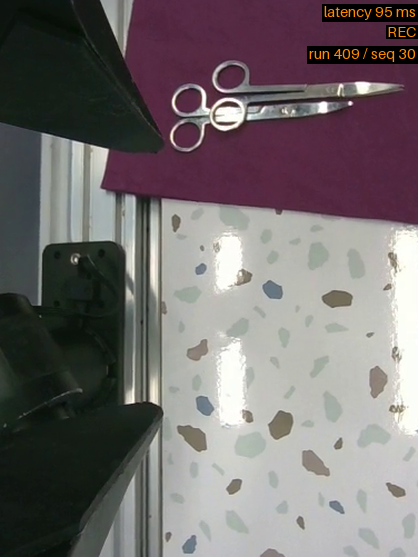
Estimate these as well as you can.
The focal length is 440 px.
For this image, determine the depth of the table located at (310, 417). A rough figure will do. 307 mm
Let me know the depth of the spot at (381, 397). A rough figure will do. 296 mm
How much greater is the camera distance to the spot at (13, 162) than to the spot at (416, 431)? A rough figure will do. 93 mm
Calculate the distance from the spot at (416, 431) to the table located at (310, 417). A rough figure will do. 69 mm
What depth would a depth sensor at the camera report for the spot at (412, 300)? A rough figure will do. 294 mm
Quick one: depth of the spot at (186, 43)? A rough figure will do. 346 mm
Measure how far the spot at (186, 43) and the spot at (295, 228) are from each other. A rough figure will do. 172 mm
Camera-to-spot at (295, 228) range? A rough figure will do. 317 mm
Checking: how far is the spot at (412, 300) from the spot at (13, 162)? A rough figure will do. 342 mm
